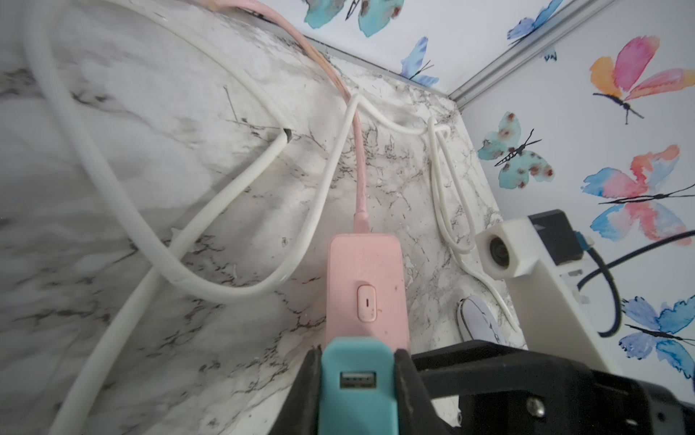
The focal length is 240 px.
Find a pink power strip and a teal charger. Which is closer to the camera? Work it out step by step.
Pink power strip: at (365, 299), depth ~ 12.1 cm
Teal charger: at (358, 404), depth ~ 6.6 cm
Compare the depths: 6.6 < 12.1
Closer: teal charger
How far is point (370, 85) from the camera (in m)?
0.286
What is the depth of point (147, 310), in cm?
10.2
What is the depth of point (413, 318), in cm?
21.7
